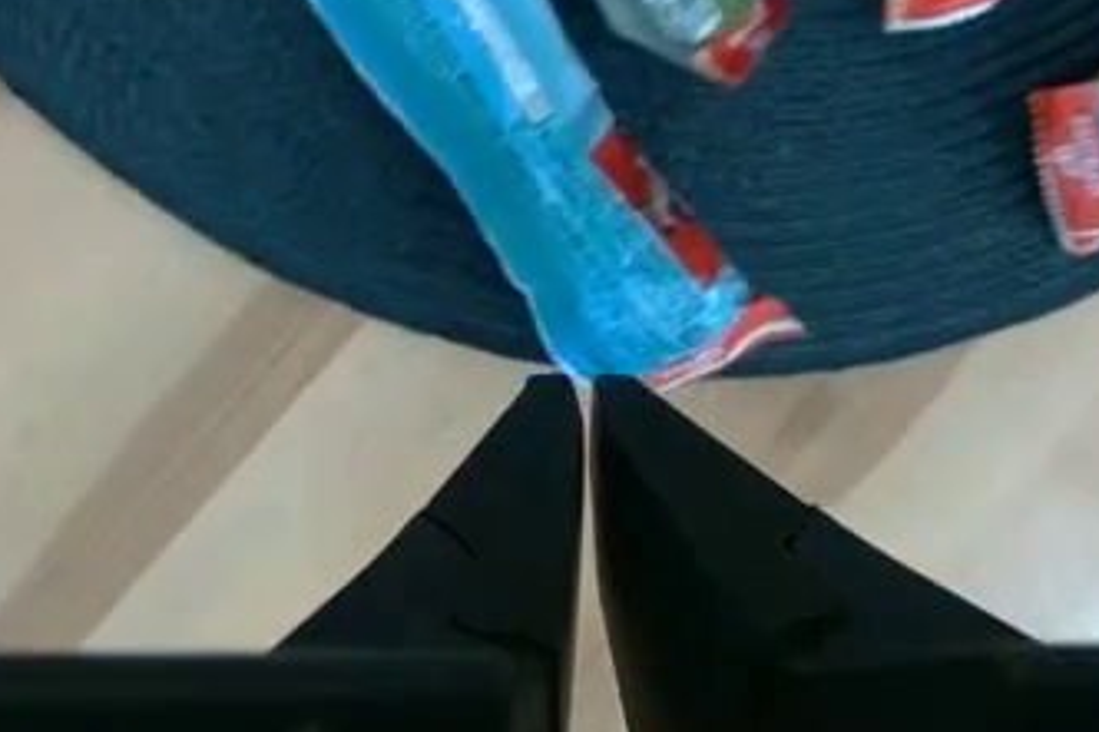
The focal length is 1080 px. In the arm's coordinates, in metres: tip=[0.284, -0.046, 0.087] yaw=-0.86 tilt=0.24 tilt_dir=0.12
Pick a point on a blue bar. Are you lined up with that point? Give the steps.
Blue bar: at (441, 8)
Where the gripper would land: (502, 282)
Gap right in the picture ≈ -0.011 m
Gap up in the picture ≈ 0.045 m
Picture right, in the arm's axes = (cos(yaw), sin(yaw)) = (cos(-0.86), sin(-0.86)) = (0.652, -0.758)
Picture up, in the arm's axes = (-sin(yaw), cos(yaw)) = (0.758, 0.652)
Move = gap right × picture right + gap up × picture up = -0.011 × (0.652, -0.758) + 0.045 × (0.758, 0.652) = (0.027, 0.038) m
Target = tip + move = (0.284, -0.046) + (0.027, 0.038) = (0.311, -0.008) m
Distance to move = √(0.027² + 0.038²) = 0.047 m
Lined up (within 0.02 m)? 0.047 ≥ 0.02, so no
